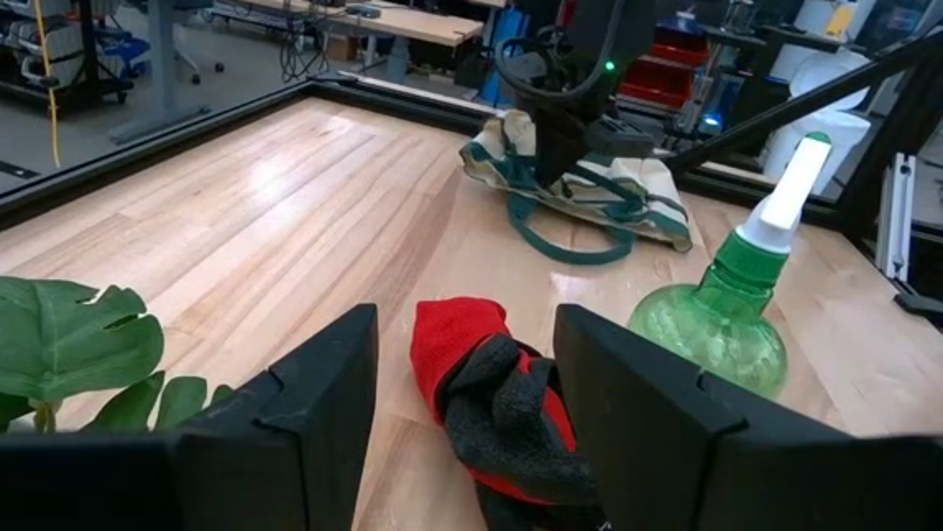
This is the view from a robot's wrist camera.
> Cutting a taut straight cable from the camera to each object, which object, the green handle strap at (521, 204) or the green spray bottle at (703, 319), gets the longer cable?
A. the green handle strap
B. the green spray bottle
A.
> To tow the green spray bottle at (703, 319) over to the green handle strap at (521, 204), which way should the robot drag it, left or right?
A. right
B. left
B.
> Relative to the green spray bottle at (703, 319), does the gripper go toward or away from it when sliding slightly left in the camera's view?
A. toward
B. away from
B.
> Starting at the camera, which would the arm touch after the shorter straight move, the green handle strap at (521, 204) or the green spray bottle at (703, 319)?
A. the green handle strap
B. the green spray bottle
B.
